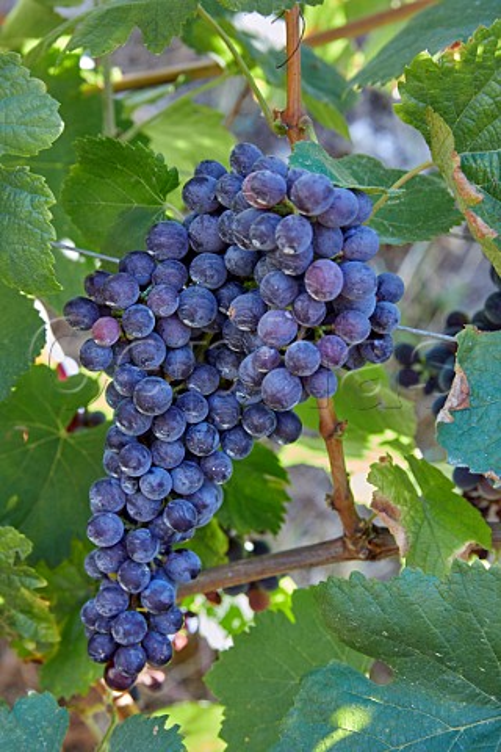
Which lies at a shorter distance from the camera: the point at <39, 398> or the grape bunch located at <215, 370>?
the grape bunch located at <215, 370>
How far are the point at <39, 398> and the brown vine branch located at <338, 467> from each other?
0.19 metres
Say the depth of the brown vine branch located at <338, 467>.
0.72 metres
Camera-to-point at <138, 332> range?
0.63 metres
